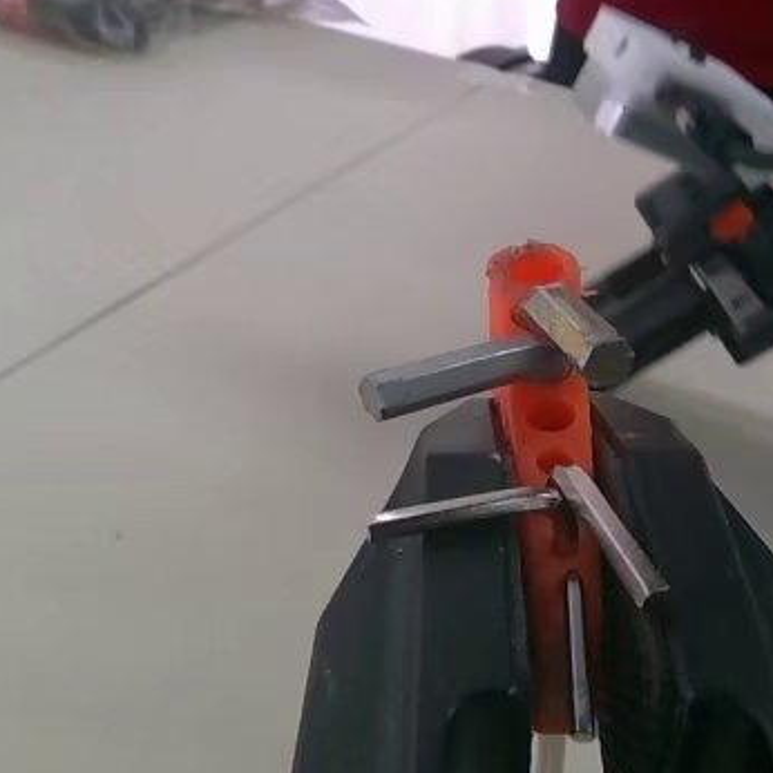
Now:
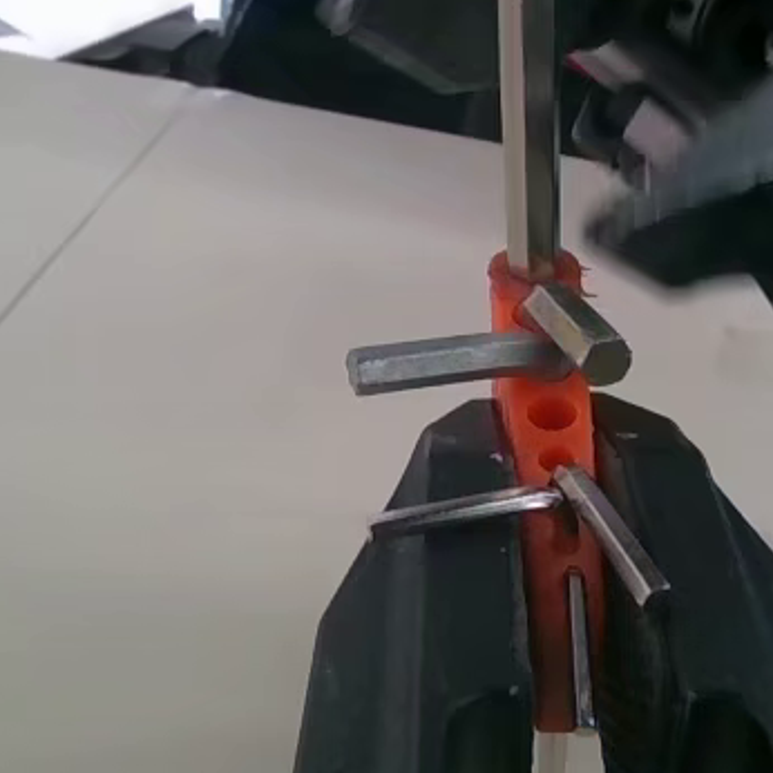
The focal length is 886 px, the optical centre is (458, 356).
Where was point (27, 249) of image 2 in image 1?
[322, 162]
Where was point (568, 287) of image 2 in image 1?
on the gripper
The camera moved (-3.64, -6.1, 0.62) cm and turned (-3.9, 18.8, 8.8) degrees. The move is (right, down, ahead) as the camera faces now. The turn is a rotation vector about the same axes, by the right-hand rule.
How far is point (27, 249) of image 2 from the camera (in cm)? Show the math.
Match in image 1: (322, 162)
Lens distortion: small
Corrected for the turn = (322, 162) rotated by (3.9, -18.8, -8.8) degrees = (-48, 121)
Parallax in y = 121 − 249 = -128 px
Pixels from centre = 121 − 356 = -235 px
Depth = (focal length × move down − pixels from centre × move ahead) ÷ parallax = (886 × (-6.1) − (-235) × 0.62) ÷ (-128) = (-5404.6 − (-145.7)) ÷ (-128) = -5258.9 ÷ (-128) = 41.1 cm
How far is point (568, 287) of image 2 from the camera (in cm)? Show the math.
Match in image 1: it moves with the camera, so can't triangulate
Estimated depth ≈ 8.7 cm
